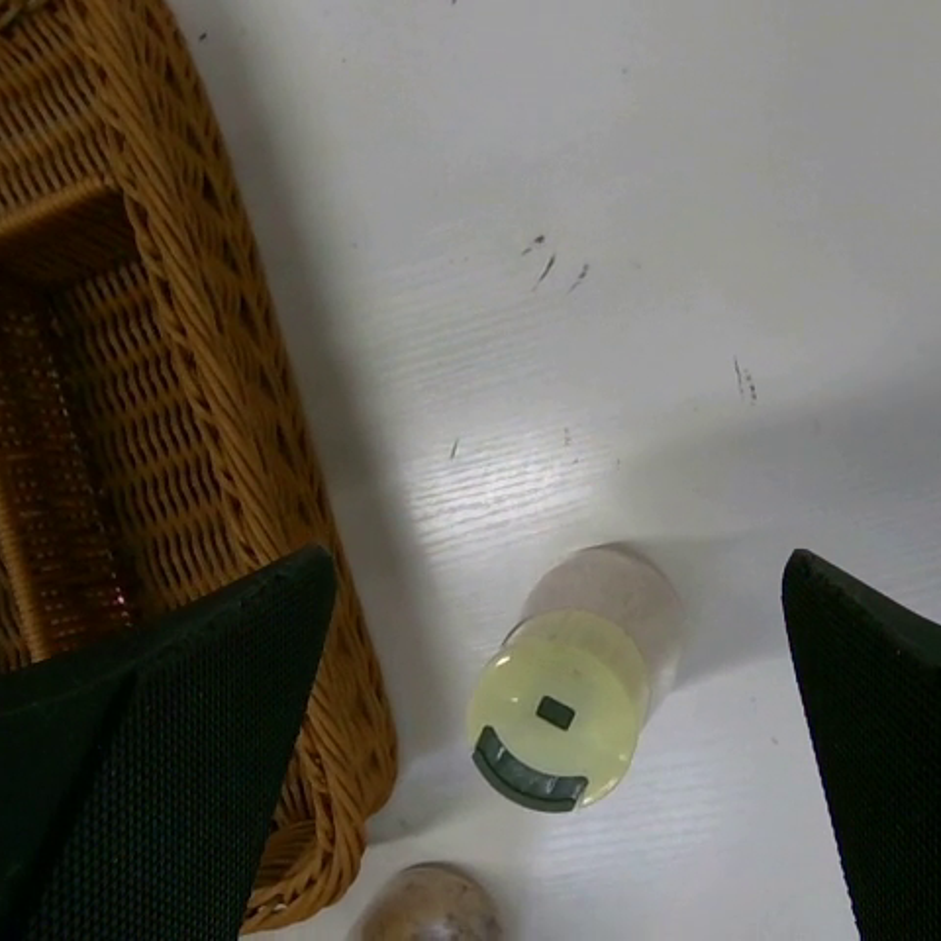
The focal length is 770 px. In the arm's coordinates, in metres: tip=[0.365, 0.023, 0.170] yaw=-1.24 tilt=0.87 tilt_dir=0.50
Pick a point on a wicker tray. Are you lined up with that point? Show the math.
Wicker tray: pixel (130, 469)
Spot straight below the gripper: (649, 507)
Error right in the picture ≈ -0.220 m
Error up in the picture ≈ 0.012 m
Picture right, in the arm's axes = (cos(yaw), sin(yaw)) = (cos(-1.24), sin(-1.24)) = (0.325, -0.946)
Picture up, in the arm's axes = (-sin(yaw), cos(yaw)) = (0.946, 0.325)
Move = error right × picture right + error up × picture up = -0.220 × (0.325, -0.946) + 0.012 × (0.946, 0.325) = (-0.060, 0.212) m
Target = tip + move = (0.365, 0.023) + (-0.060, 0.212) = (0.305, 0.235) m
Distance to move = √((-0.060)² + 0.212²) = 0.220 m
Lined up (within 0.02 m)? 0.220 ≥ 0.02, so no
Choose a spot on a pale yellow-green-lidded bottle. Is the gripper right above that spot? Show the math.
Pale yellow-green-lidded bottle: pixel (575, 685)
Spot straight below the gripper: (649, 507)
Error right in the picture ≈ -0.006 m
Error up in the picture ≈ -0.039 m
Picture right, in the arm's axes = (cos(yaw), sin(yaw)) = (cos(-1.24), sin(-1.24)) = (0.325, -0.946)
Picture up, in the arm's axes = (-sin(yaw), cos(yaw)) = (0.946, 0.325)
Move = error right × picture right + error up × picture up = -0.006 × (0.325, -0.946) + (-0.039) × (0.946, 0.325) = (-0.039, -0.007) m
Target = tip + move = (0.365, 0.023) + (-0.039, -0.007) = (0.326, 0.016) m
Distance to move = √((-0.039)² + (-0.007)²) = 0.040 m
Lined up (within 0.02 m)? 0.040 ≥ 0.02, so no
